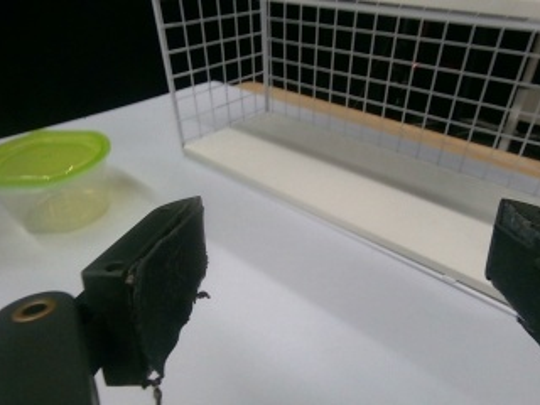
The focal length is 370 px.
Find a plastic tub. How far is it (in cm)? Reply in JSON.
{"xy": [41, 171], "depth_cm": 31.3}
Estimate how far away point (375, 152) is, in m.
0.44
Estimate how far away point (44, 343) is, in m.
0.05
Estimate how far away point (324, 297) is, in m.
0.28
